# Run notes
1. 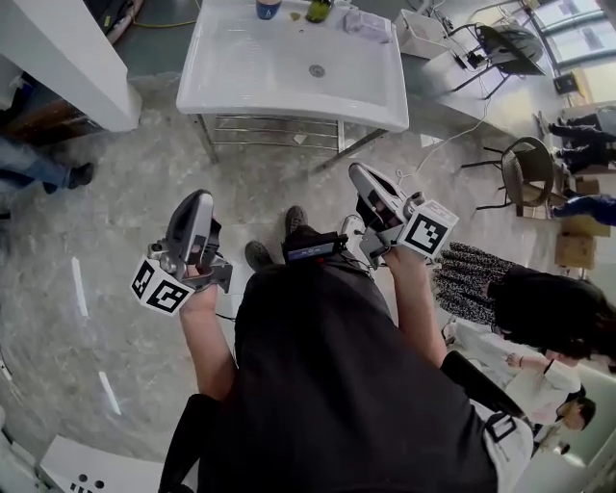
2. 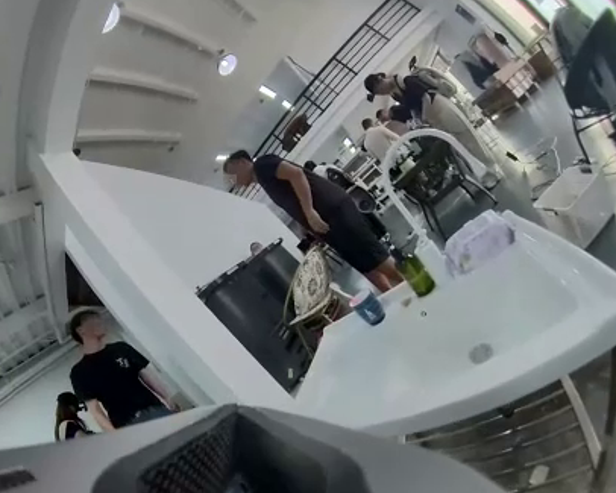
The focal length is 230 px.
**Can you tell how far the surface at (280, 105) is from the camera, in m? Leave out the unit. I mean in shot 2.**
6.42

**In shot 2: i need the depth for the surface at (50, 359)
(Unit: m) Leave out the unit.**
1.88

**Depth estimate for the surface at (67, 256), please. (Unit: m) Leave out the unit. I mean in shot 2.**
1.60

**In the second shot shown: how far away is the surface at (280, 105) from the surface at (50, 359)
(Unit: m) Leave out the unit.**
8.04

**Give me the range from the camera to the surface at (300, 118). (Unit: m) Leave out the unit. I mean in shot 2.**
6.19

